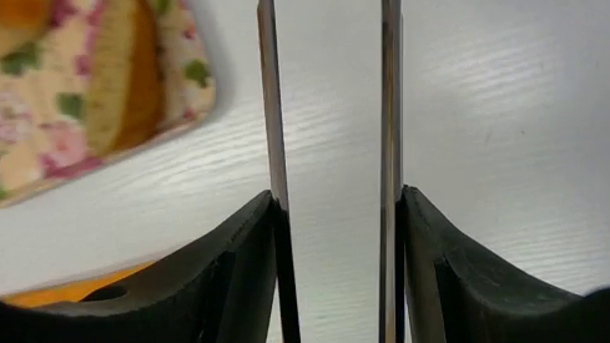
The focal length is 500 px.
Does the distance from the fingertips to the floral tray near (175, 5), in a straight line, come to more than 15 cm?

yes

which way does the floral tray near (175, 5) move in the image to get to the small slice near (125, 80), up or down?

down

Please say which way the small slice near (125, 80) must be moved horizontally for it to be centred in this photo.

right

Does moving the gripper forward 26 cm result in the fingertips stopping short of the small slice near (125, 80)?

no

